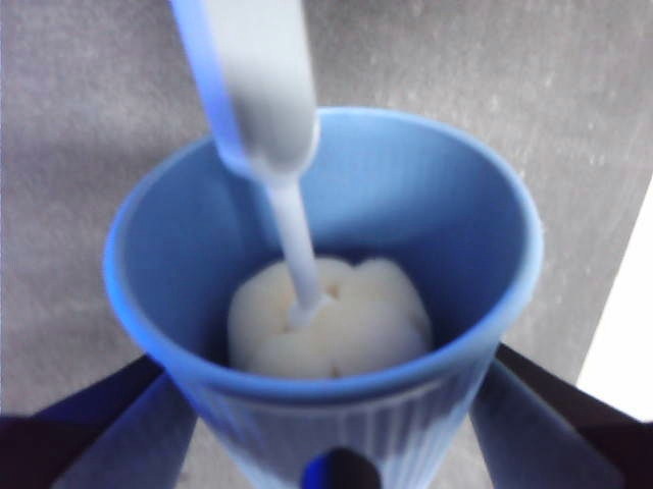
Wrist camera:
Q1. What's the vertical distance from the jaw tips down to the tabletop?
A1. 0.095 m.

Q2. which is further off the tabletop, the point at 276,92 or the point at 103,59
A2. The point at 276,92.

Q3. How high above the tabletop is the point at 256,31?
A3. 0.105 m.

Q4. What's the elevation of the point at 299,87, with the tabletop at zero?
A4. 0.104 m.

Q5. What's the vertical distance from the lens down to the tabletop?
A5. 0.178 m.

